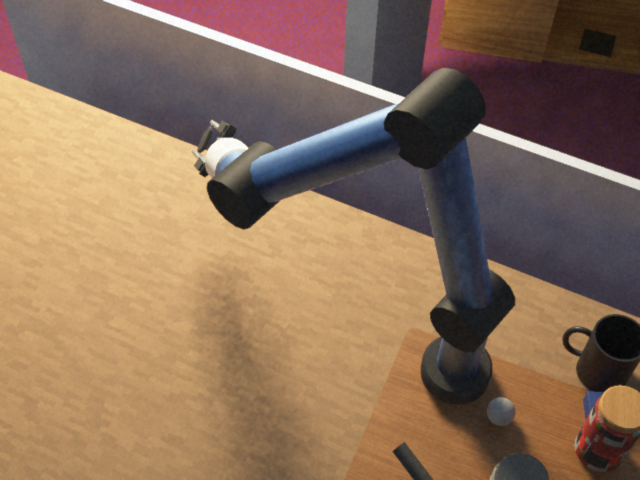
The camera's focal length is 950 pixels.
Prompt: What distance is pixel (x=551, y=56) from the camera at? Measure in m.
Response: Around 2.89 meters.

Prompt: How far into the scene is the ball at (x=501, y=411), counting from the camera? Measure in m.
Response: Roughly 1.43 meters.

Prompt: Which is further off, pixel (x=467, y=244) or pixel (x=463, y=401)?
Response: Pixel (x=463, y=401) is the more distant one.

